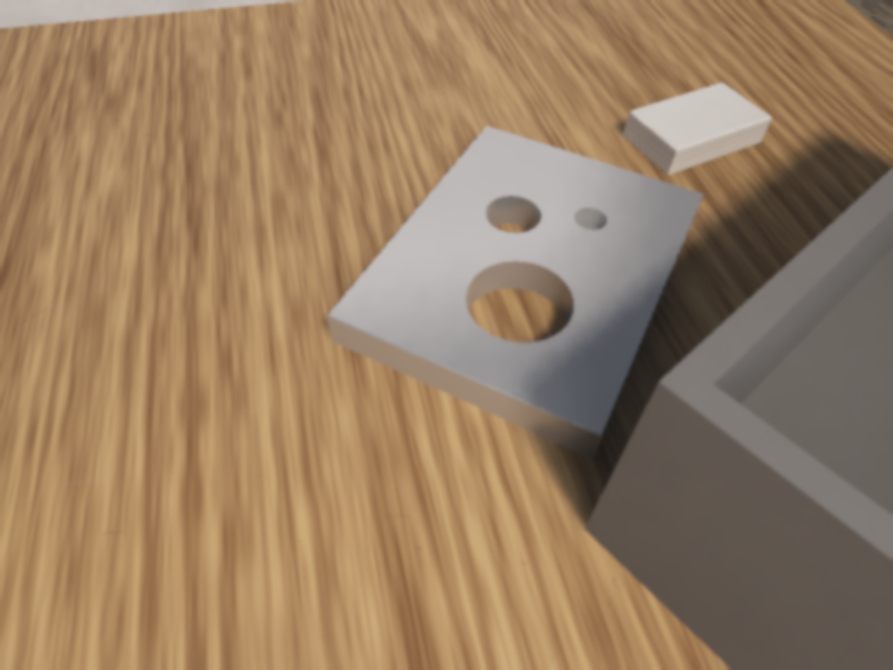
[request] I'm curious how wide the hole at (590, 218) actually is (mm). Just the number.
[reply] 13
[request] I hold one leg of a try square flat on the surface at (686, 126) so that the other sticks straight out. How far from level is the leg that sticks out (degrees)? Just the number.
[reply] 90
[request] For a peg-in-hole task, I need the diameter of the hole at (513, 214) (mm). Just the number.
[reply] 23
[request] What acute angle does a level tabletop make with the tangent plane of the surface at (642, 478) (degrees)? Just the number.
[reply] 90
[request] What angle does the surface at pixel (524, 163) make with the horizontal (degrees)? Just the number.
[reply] 0
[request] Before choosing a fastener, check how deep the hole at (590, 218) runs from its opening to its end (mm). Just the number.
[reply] 7
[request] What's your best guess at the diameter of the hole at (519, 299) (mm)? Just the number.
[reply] 39
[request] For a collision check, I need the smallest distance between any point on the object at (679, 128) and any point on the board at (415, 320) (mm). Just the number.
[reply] 25
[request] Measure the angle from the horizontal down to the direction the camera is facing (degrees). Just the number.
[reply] 52
